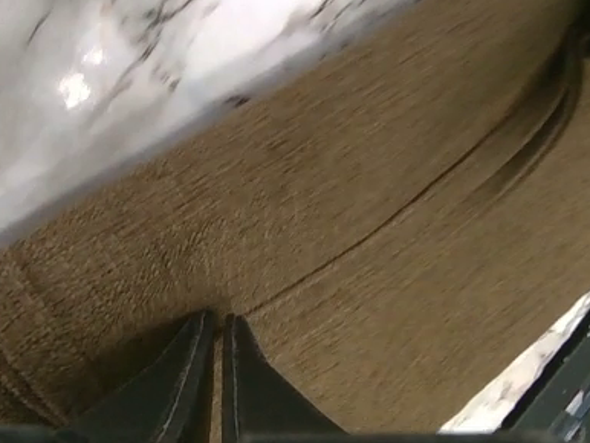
<question>Tell me if the spot at pixel (x=335, y=284) is farther away than the spot at pixel (x=223, y=295).</question>
<answer>yes</answer>
<question>Distance of the spot at pixel (x=257, y=104) from the lens?</question>
<answer>0.143 m</answer>
<question>Please give distance of the spot at pixel (x=63, y=266) from the spot at pixel (x=335, y=284).</question>
<answer>0.084 m</answer>
<question>If I drew a straight line from the spot at pixel (x=257, y=104) to the spot at pixel (x=136, y=287), how long would it be?</question>
<answer>0.052 m</answer>
